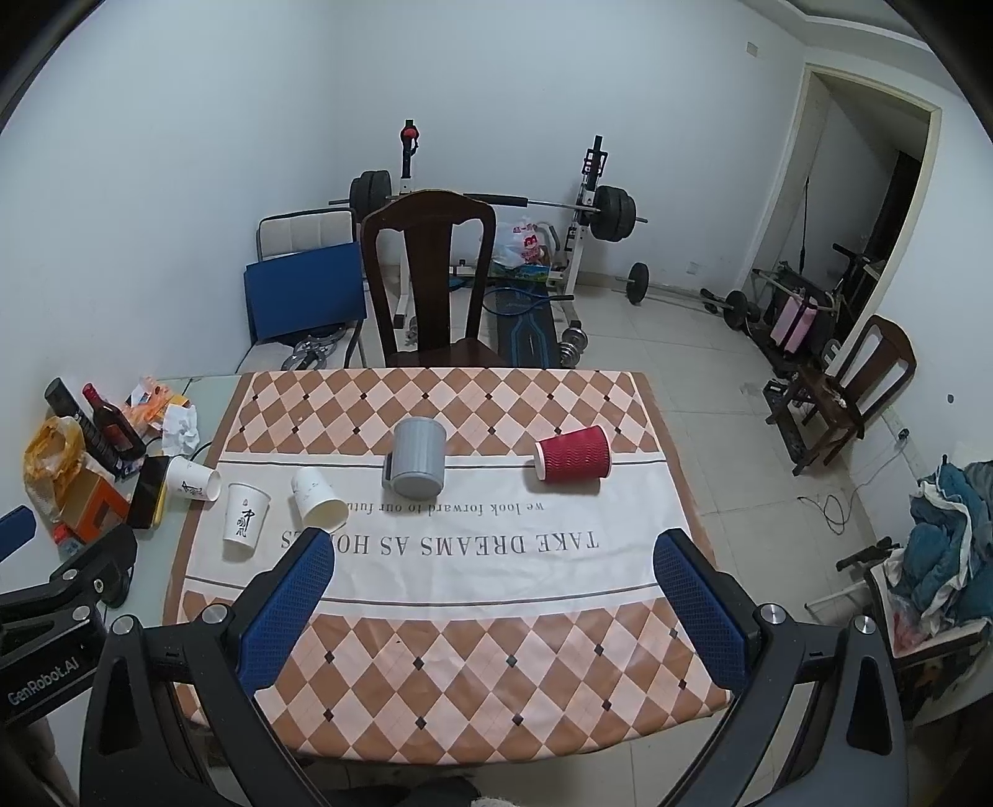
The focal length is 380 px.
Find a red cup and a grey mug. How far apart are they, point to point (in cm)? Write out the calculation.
Red cup: at (575, 463), depth ≈ 59.0 cm
Grey mug: at (419, 457), depth ≈ 54.7 cm
Gap across the image ≈ 23.5 cm
Depth gap = 59.0 − 54.7 = 4.3 cm
Straight-line distance = √(gap across the image² + depth gap²) = √(23.5² + 4.3²) = 23.9 cm
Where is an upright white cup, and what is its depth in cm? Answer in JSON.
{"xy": [247, 513], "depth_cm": 47.6}
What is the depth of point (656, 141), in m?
1.76
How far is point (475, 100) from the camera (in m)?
1.58
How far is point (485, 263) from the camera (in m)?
1.21
